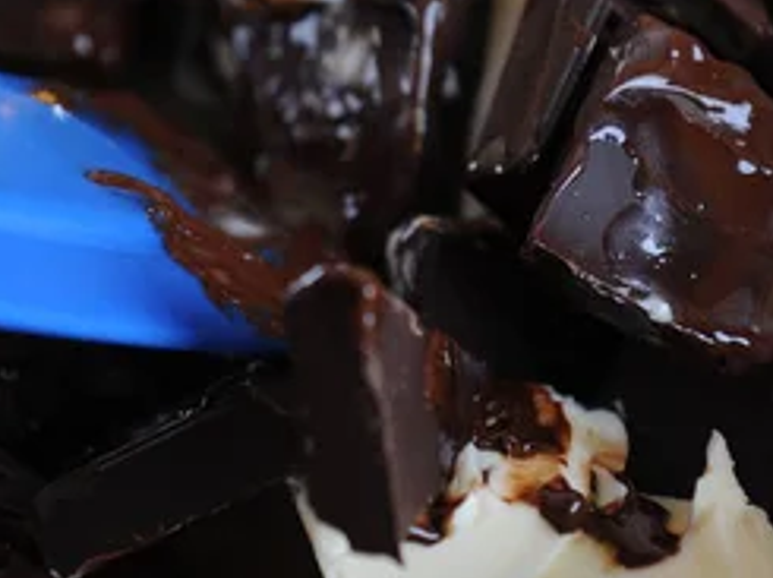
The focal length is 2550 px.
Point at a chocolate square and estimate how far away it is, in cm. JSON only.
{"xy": [683, 197], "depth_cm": 23.5}
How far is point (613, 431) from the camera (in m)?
0.243
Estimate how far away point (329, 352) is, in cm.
21.6
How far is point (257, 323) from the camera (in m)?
0.249
